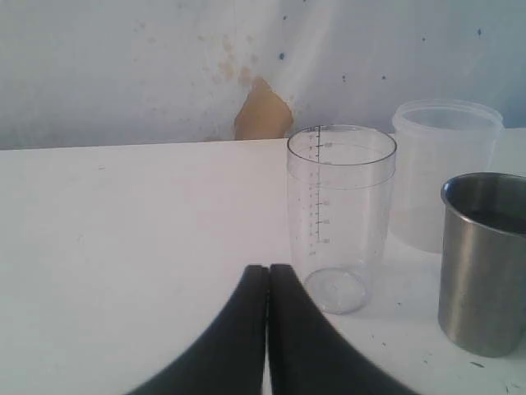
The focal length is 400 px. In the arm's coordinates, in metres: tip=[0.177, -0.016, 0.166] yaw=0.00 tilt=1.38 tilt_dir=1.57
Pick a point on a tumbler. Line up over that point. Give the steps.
Tumbler: pixel (485, 262)
Where the gripper would land: below the image
Gap right in the image ≈ 0.144 m
Gap up in the image ≈ 0.116 m
Image right, in the arm's axes = (cos(yaw), sin(yaw)) = (cos(0.00), sin(0.00)) = (1.000, 0.000)
Image up, in the arm's axes = (-sin(yaw), cos(yaw)) = (0.000, 1.000)
Move = gap right × image right + gap up × image up = 0.144 × (1.000, 0.000) + 0.116 × (0.000, 1.000) = (0.144, 0.116) m
Target = tip + move = (0.177, -0.016) + (0.144, 0.116) = (0.321, 0.100) m
Distance to move = √(0.144² + 0.116²) = 0.185 m
Lined up to begin with (within 0.02 m)? 0.185 ≥ 0.02, so no
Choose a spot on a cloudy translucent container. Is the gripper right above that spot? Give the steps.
Cloudy translucent container: pixel (444, 169)
Where the gripper would land: below the image
Gap right in the image ≈ 0.163 m
Gap up in the image ≈ 0.236 m
Image right, in the arm's axes = (cos(yaw), sin(yaw)) = (cos(0.00), sin(0.00)) = (1.000, 0.000)
Image up, in the arm's axes = (-sin(yaw), cos(yaw)) = (0.000, 1.000)
Move = gap right × image right + gap up × image up = 0.163 × (1.000, 0.000) + 0.236 × (0.000, 1.000) = (0.163, 0.236) m
Target = tip + move = (0.177, -0.016) + (0.163, 0.236) = (0.340, 0.220) m
Distance to move = √(0.163² + 0.236²) = 0.287 m
Lined up (within 0.02 m)? 0.287 ≥ 0.02, so no
